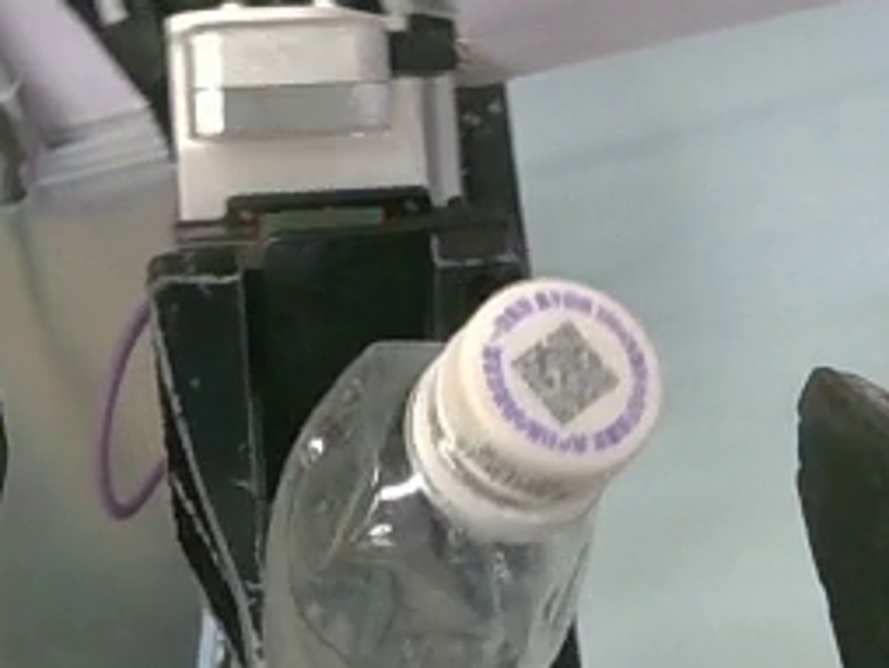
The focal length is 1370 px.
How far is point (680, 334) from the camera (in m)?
0.66
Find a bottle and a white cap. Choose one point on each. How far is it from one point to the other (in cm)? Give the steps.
Bottle: pixel (442, 480), depth ≈ 19.8 cm
White cap: pixel (544, 393), depth ≈ 18.7 cm
Gap across the image ≈ 1.9 cm
Depth gap = 19.8 − 18.7 = 1.1 cm
Total distance = √(gap across the image² + depth gap²) = √(1.9² + 1.1²) = 2.2 cm
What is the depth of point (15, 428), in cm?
74.2
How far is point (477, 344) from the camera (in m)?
0.19
